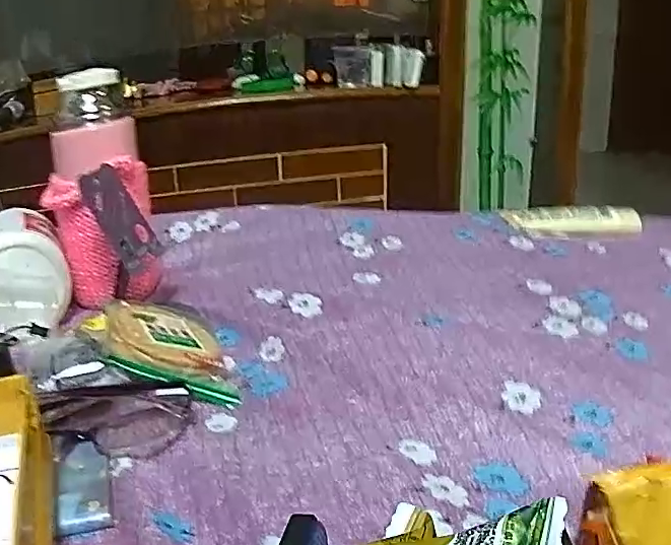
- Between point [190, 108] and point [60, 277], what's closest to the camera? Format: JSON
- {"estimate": "point [60, 277]"}
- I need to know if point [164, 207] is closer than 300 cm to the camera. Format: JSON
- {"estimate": true}
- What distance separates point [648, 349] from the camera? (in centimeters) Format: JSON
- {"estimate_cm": 38.6}
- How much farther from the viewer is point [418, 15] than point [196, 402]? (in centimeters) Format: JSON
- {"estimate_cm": 88.1}
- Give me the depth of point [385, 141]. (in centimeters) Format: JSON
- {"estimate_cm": 118.2}
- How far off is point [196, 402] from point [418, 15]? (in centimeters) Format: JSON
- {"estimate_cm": 110.3}
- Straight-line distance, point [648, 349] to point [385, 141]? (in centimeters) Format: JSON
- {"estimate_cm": 86.1}
